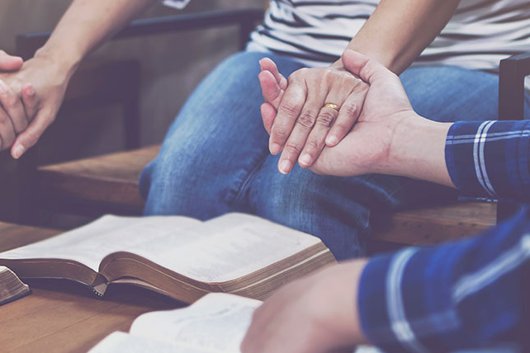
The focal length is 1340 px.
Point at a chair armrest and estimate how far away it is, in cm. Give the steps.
Location: (162, 26)
Edges: (16, 44), (261, 16)
Apparent span = sqrt((261 - 16)**2 + (44 - 16)**2) = 247 px
Physical span ~ 35.7 cm
Depth = focal length * physical span / apparent span = 1340 * 35.7 / 247 = 193.7 cm
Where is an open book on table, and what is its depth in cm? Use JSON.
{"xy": [174, 255], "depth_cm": 120.2}
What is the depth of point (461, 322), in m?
0.824
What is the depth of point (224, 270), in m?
1.187
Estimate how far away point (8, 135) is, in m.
1.499
